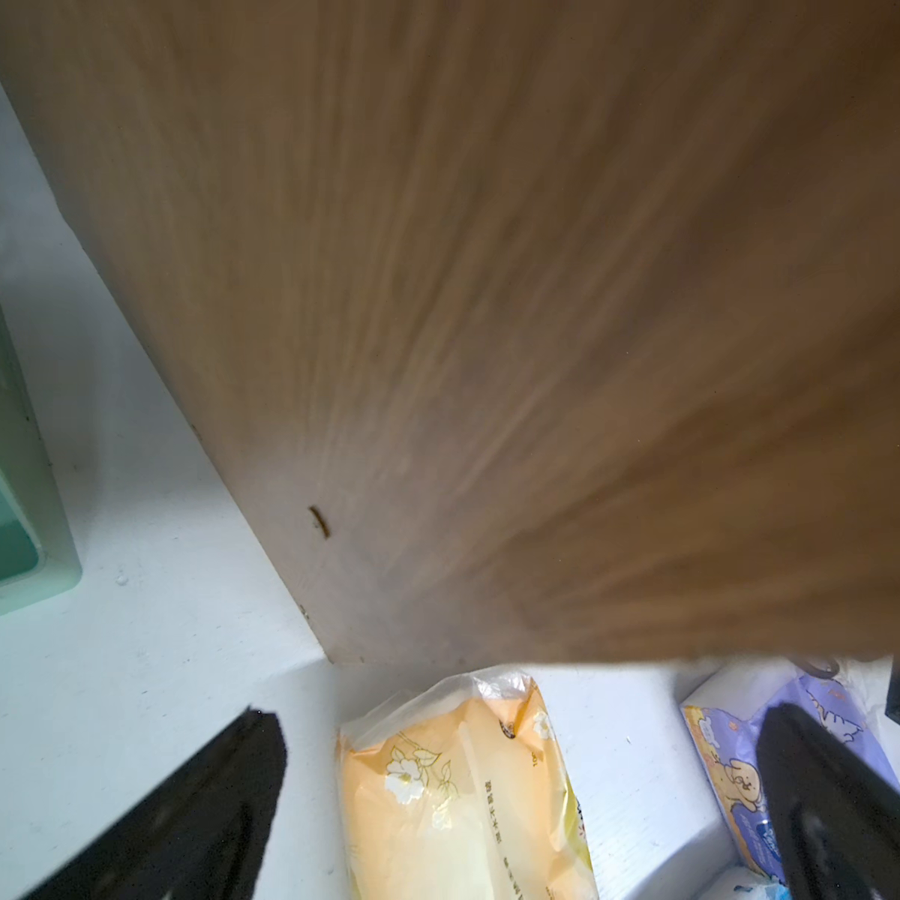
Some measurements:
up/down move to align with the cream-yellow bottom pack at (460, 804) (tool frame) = 138 mm down
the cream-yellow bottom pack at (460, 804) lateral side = left
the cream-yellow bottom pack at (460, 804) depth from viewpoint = 215 mm
